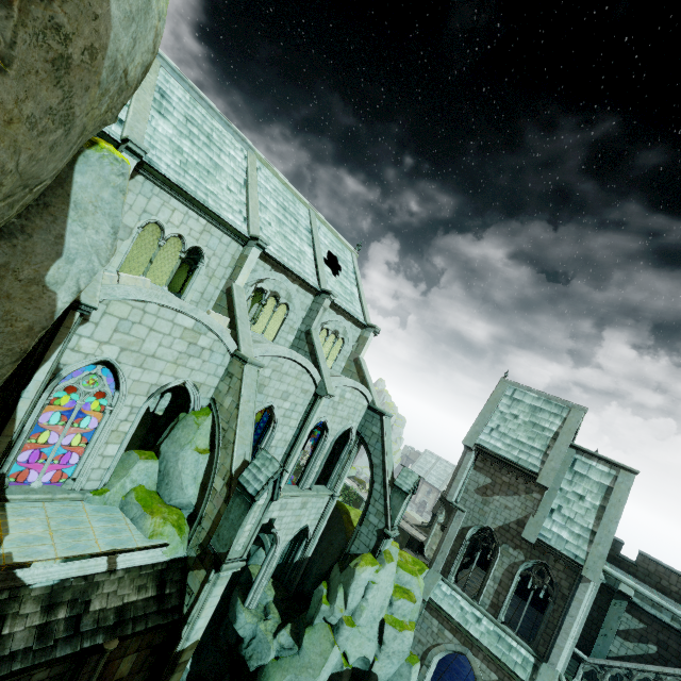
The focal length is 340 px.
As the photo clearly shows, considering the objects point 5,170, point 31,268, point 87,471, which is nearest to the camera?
point 5,170

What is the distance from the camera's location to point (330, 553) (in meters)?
22.1

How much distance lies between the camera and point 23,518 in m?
9.69

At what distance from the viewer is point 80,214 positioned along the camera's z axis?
20.5 ft

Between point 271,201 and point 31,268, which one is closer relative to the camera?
point 31,268

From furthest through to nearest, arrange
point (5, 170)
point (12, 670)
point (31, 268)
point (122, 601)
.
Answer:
point (122, 601), point (12, 670), point (31, 268), point (5, 170)

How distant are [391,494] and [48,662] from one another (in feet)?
52.5

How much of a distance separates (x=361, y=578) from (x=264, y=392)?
11.6 metres

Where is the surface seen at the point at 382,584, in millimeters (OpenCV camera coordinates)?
(2338, 13582, 18938)

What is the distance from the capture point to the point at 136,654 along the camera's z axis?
10.3m

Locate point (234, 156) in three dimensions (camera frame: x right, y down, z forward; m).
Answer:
(-5.79, -10.04, 18.62)

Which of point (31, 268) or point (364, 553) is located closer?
point (31, 268)

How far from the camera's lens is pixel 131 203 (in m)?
13.0

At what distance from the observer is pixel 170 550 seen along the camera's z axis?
1142 cm

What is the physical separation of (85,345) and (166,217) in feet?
20.8

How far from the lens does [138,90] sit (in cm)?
1378

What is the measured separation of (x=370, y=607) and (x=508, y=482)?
11.1 metres

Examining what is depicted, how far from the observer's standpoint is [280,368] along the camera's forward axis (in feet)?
54.1

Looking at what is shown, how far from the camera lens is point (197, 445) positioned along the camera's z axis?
12.9 metres

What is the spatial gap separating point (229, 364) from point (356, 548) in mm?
14188

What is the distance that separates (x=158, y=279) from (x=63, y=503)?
1607 centimetres

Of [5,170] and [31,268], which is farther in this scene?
[31,268]

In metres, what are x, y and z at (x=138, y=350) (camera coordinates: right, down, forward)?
(-6.82, 0.34, 11.52)
